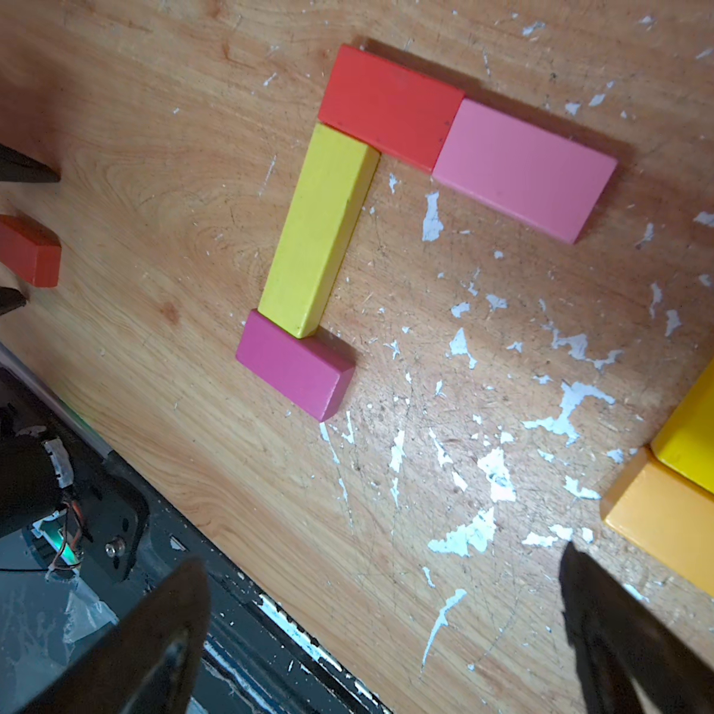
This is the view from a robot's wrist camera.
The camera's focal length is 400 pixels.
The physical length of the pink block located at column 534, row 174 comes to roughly 6.0 centimetres.
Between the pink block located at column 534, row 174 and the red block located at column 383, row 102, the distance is 6.8 centimetres.
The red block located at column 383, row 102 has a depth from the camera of 16.5 centimetres.
